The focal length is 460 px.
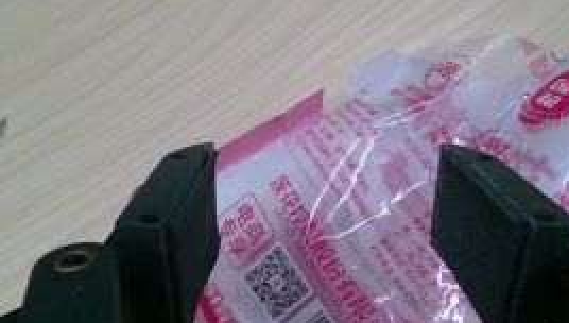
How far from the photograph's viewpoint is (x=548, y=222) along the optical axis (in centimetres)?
7.3

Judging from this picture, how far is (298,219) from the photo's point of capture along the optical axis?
18.1cm

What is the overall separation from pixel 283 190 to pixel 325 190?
0.058 feet

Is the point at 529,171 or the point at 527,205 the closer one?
the point at 527,205

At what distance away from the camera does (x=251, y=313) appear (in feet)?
0.602

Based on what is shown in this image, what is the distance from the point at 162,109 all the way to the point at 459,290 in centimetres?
17.8

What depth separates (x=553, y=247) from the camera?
73 millimetres

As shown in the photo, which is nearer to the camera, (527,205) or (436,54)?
(527,205)

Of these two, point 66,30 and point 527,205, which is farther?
point 66,30

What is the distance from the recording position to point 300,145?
0.197 meters

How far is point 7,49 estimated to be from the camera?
11.98 inches

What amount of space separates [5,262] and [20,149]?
6.6 cm

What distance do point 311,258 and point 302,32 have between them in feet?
0.479

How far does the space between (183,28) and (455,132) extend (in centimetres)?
17.9

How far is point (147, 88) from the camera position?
0.878 feet

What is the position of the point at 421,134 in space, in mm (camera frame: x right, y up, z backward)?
(57, 11, -189)

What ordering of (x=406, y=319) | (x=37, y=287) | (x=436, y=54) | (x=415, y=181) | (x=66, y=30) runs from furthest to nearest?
1. (x=66, y=30)
2. (x=436, y=54)
3. (x=415, y=181)
4. (x=406, y=319)
5. (x=37, y=287)

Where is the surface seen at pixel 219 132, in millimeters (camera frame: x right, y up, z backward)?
(-34, 15, -244)

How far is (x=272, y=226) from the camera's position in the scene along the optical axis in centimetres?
18.5

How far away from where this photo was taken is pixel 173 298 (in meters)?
0.080

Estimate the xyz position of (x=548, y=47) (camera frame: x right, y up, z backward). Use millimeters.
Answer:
(136, 58, -235)

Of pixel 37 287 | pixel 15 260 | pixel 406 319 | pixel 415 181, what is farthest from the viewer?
pixel 15 260

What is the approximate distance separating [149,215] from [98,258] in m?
0.011
